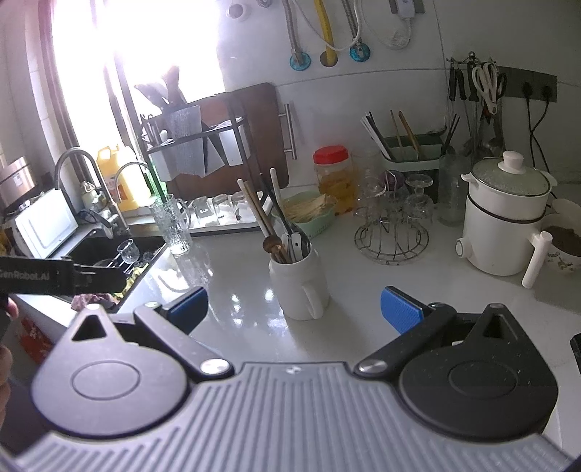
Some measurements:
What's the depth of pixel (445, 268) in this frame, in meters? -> Close to 0.468 meters.
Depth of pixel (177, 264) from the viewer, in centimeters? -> Roughly 67.7 centimeters from the viewpoint.
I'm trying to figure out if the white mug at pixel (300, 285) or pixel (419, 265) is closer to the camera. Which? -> the white mug at pixel (300, 285)
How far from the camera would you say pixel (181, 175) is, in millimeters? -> It's roughly 773 millimeters from the lens.
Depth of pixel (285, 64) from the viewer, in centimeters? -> 62.4 centimeters from the camera.
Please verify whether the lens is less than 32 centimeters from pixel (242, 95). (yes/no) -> No.
